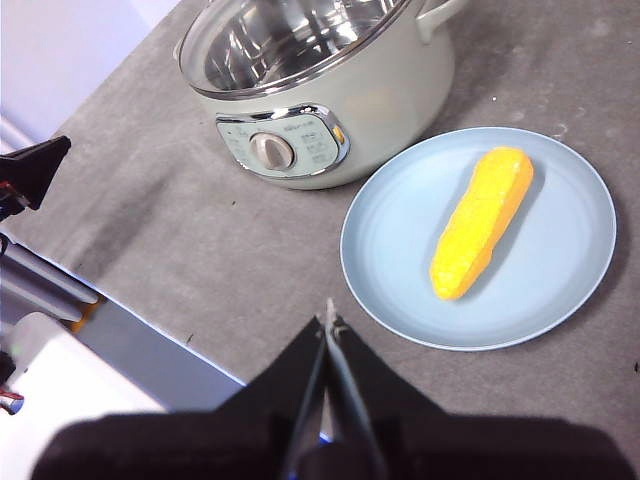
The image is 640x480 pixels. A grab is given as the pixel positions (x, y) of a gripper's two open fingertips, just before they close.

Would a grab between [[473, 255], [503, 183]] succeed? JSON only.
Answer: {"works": false, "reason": "too_narrow"}

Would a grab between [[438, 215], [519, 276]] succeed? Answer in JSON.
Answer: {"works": true}

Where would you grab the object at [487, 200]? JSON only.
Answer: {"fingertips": [[430, 221], [539, 242]]}

